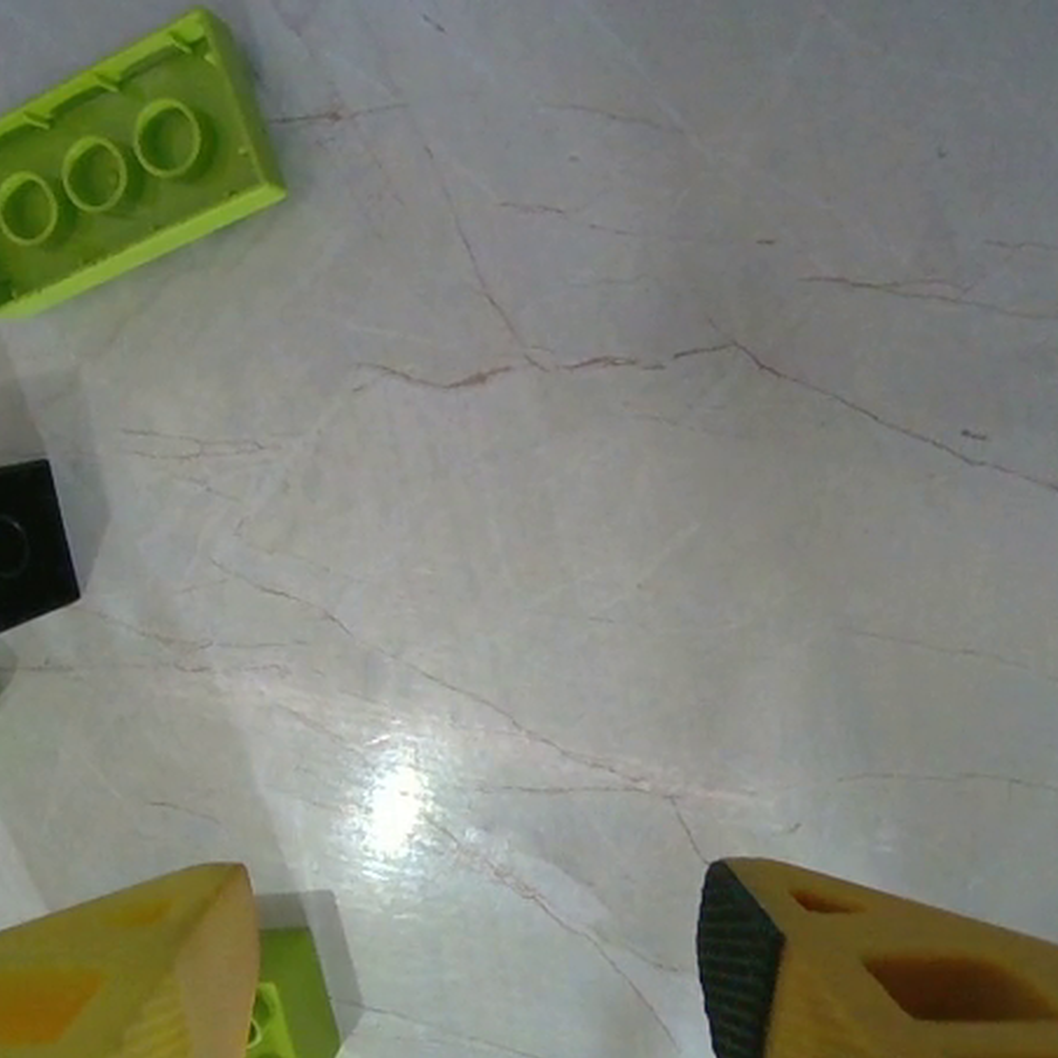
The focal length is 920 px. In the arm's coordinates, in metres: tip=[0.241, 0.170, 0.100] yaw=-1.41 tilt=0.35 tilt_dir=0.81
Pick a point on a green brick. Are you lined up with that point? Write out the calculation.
Green brick: at (296, 1035)
Going straight down, the gripper lands at: (575, 662)
Offset right in the image ≈ -0.058 m
Offset up in the image ≈ -0.082 m
Image right, in the arm's axes = (cos(yaw), sin(yaw)) = (cos(-1.41), sin(-1.41)) = (0.160, -0.987)
Image up, in the arm's axes = (-sin(yaw), cos(yaw)) = (0.987, 0.160)
Move = offset right × image right + offset up × image up = -0.058 × (0.160, -0.987) + (-0.082) × (0.987, 0.160) = (-0.090, 0.044) m
Target = tip + move = (0.241, 0.170) + (-0.090, 0.044) = (0.151, 0.214) m
Length of the move = √((-0.090)² + 0.044²) = 0.100 m
Lined up (within 0.02 m)? 0.100 ≥ 0.02, so no
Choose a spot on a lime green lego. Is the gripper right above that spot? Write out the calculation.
Lime green lego: at (143, 153)
Going straight down, the gripper lands at: (575, 662)
Offset right in the image ≈ -0.076 m
Offset up in the image ≈ 0.095 m
Image right, in the arm's axes = (cos(yaw), sin(yaw)) = (cos(-1.41), sin(-1.41)) = (0.160, -0.987)
Image up, in the arm's axes = (-sin(yaw), cos(yaw)) = (0.987, 0.160)
Move = offset right × image right + offset up × image up = -0.076 × (0.160, -0.987) + 0.095 × (0.987, 0.160) = (0.082, 0.090) m
Target = tip + move = (0.241, 0.170) + (0.082, 0.090) = (0.323, 0.260) m
Length of the move = √(0.082² + 0.090²) = 0.122 m
Lined up (within 0.02 m)? 0.122 ≥ 0.02, so no
